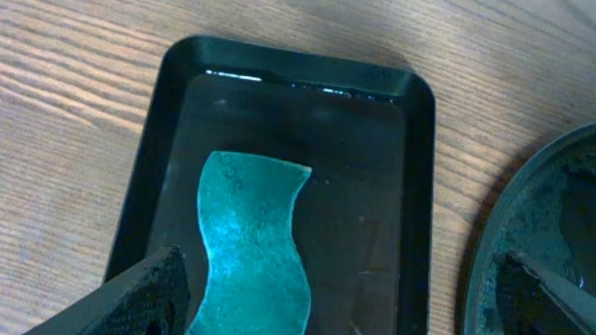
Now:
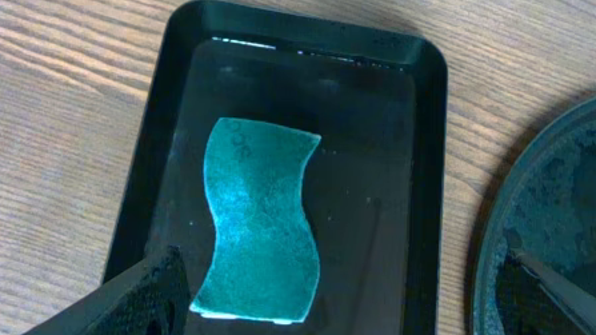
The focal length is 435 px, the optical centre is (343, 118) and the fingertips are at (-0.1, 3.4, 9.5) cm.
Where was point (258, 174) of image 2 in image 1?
[250, 207]
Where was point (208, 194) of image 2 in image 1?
[202, 227]
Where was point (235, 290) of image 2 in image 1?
[227, 324]
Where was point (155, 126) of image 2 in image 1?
[149, 158]
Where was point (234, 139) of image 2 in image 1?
[226, 172]
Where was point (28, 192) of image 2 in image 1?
[21, 226]
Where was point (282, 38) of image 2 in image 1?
[274, 71]
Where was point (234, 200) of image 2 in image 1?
[226, 233]
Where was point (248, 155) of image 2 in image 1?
[240, 188]
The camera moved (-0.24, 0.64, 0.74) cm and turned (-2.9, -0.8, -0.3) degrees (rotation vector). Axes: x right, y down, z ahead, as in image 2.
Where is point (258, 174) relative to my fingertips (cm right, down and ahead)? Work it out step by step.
Same point in image 1: (250, 207)
Lens distortion: small, but there's too little parallax to triangulate reliably
Depth by eye ≈ 26.5 cm
Right of the camera = (x − centre x) × depth / focal length = (258 − 343) × 26.5 / 435 = -5.2 cm
Down from the camera = (y − centre y) × depth / focal length = (174 − 118) × 26.5 / 435 = 3.4 cm
Offset = (right, down, depth) − fingertips = (-5.2, 3.4, 26.5) − (-0.1, 3.4, 9.5) = (-5.1, 0.0, 17.0) cm
Is that point where the fingertips would close? no
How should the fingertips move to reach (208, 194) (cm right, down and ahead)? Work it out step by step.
Same point in image 1: (202, 227)
Lens distortion: small
With the camera's turn undone = (202, 227) rotated by (2.9, 0.8, 0.3) degrees = (210, 203)
Disparity in y = 203 − 194 = 9 px, too small to triangulate
Depth by eye ≈ 26.3 cm
Right of the camera = (x − centre x) × depth / focal length = (208 − 343) × 26.3 / 435 = -8.2 cm
Down from the camera = (y − centre y) × depth / focal length = (194 − 118) × 26.3 / 435 = 4.6 cm
Offset = (right, down, depth) − fingertips = (-8.2, 4.6, 26.3) − (-0.1, 3.4, 9.5) = (-8.1, 1.2, 16.8) cm
Is that point where the fingertips would close? no
